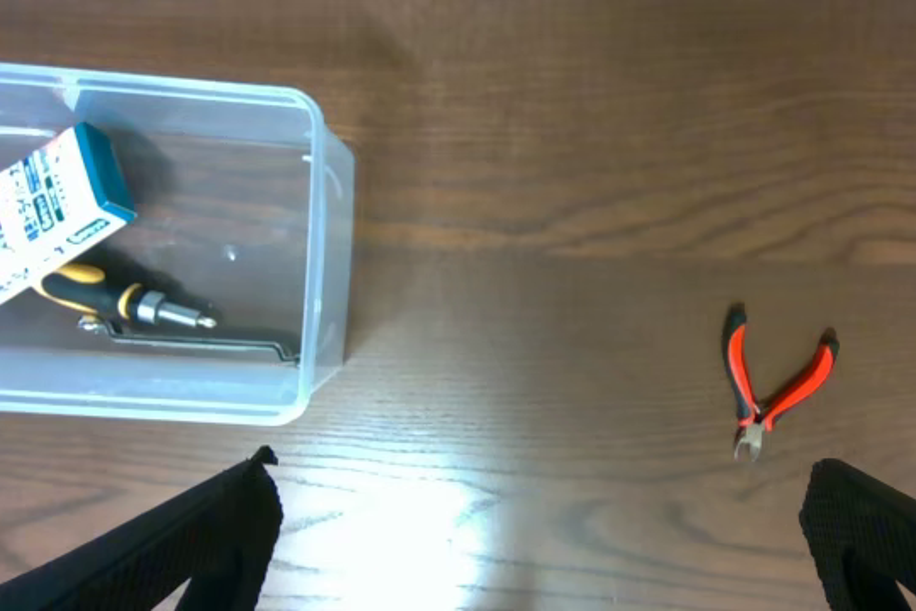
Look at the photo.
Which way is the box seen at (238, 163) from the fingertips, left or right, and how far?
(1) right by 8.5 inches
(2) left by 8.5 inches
2

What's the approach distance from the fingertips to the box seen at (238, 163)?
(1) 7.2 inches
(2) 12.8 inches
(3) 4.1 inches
2

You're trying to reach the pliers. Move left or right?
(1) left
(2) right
2

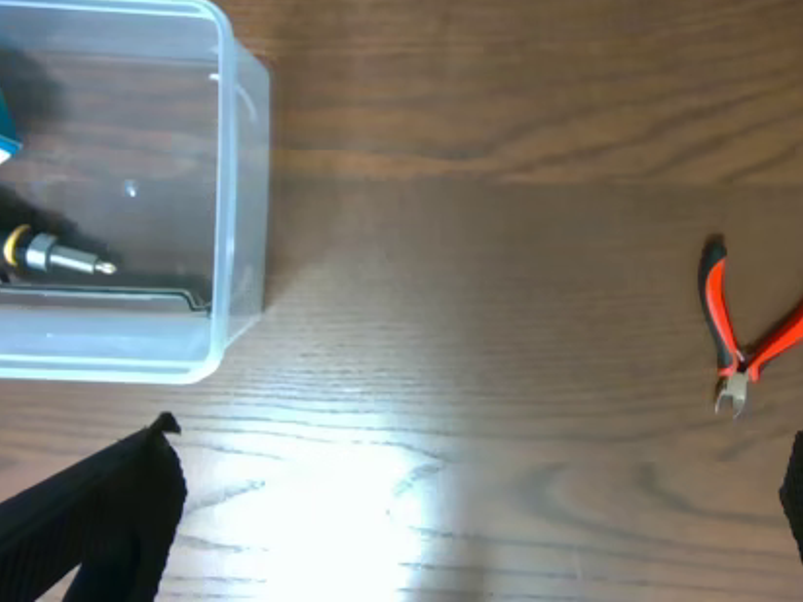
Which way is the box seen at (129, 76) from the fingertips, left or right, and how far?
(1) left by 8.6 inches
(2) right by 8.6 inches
1

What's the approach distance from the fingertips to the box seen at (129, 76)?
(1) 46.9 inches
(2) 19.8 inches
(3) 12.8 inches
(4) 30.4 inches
3

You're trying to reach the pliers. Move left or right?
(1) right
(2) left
1

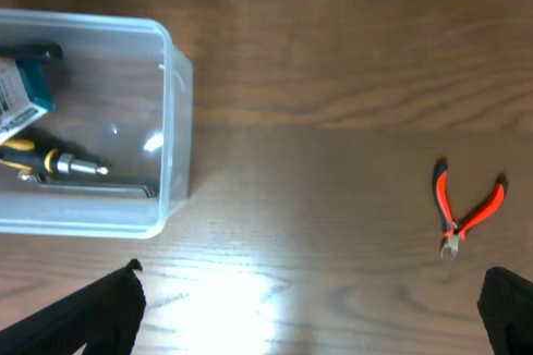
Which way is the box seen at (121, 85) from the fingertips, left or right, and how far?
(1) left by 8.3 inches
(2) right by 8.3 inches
1

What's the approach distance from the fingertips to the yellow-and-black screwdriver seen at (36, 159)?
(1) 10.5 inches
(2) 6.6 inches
1

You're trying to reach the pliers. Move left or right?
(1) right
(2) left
1

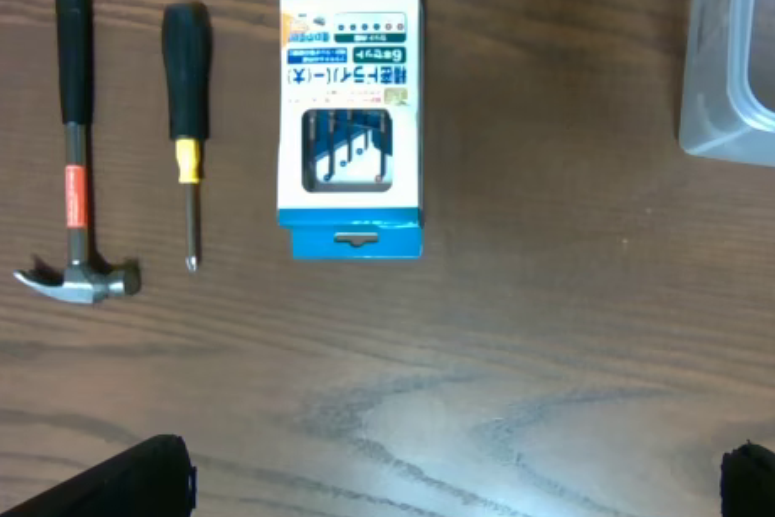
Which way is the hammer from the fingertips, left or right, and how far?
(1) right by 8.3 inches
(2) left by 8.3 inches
2

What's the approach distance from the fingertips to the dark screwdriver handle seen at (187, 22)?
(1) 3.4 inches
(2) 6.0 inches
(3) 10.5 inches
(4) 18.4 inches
3

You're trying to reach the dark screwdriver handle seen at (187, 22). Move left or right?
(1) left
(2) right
1

